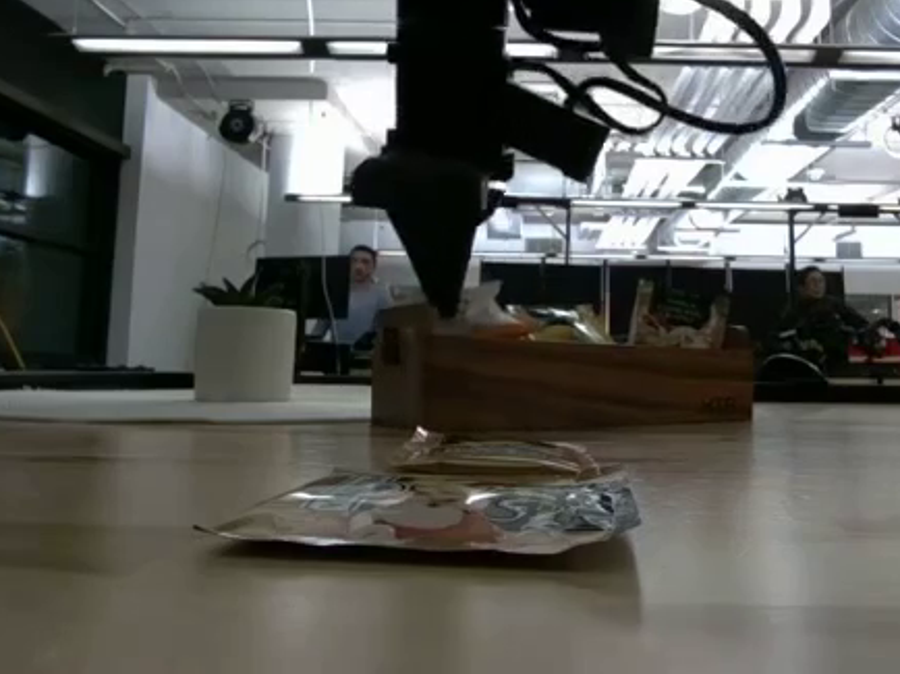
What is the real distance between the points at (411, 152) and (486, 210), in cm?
3.9
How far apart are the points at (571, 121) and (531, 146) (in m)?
0.023
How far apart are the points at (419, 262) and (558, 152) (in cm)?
9.8
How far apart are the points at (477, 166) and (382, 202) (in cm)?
4.3
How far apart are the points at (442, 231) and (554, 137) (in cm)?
7.9
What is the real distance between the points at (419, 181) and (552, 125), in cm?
9.0
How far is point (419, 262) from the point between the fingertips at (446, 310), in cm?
3.6
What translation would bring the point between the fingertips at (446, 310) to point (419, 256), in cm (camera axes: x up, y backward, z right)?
3.0, 2.4, -1.2
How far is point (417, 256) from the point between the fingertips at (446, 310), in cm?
4.0
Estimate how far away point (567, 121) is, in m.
0.338
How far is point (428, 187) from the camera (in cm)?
28.1
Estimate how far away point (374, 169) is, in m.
0.279
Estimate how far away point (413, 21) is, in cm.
32.6
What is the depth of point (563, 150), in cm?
34.2
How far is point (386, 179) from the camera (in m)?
0.280
